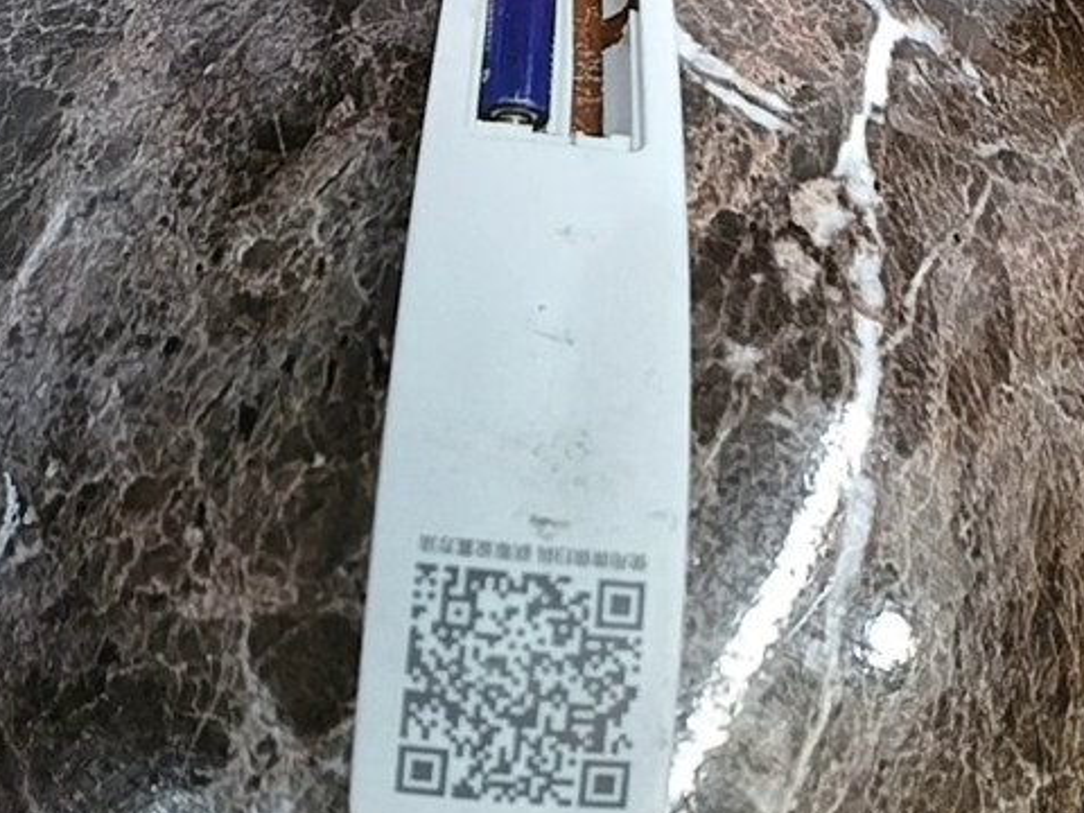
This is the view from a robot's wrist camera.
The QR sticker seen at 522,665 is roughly 0.025 metres across.
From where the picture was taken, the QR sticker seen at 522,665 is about 0.081 metres away.
